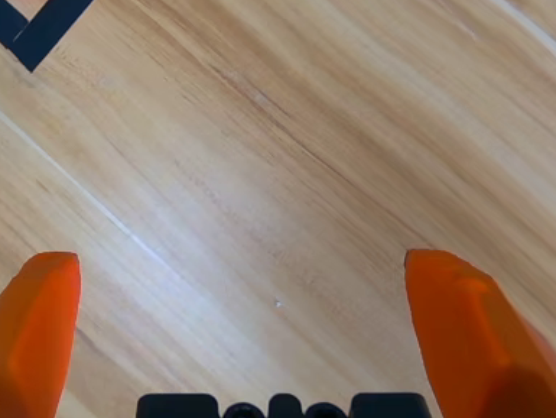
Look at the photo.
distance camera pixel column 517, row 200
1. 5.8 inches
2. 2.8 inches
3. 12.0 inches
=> 3
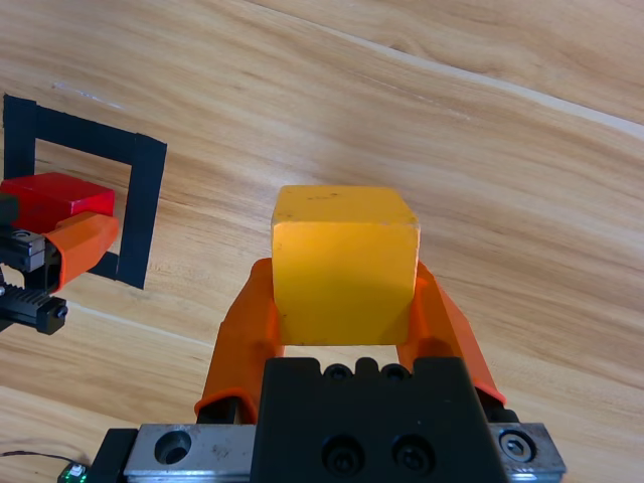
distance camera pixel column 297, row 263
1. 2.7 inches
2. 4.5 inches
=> 2
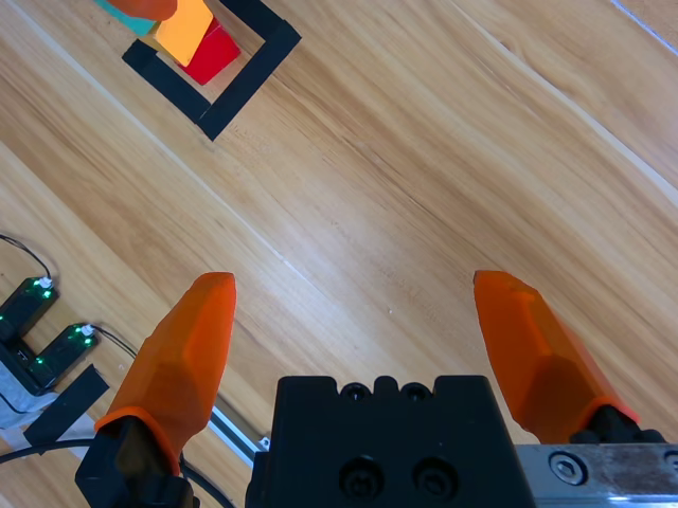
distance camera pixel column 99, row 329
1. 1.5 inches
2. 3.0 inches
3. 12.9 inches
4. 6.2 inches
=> 3
